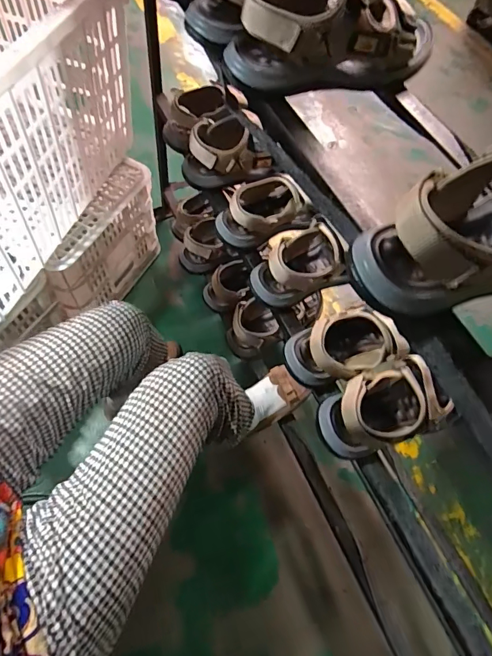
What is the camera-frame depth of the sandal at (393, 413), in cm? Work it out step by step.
Edges: (320, 434), (438, 386)
Physical size across the line of sight ≈ 17.9 cm
Size in the image = √((438 - 320)² + (434 - 386)²) = 127 px
Focal length ≈ 420 px
Distance from the camera = focal length × physical size / size in the image = 420 × 17.9 / 127 = 59.2 cm
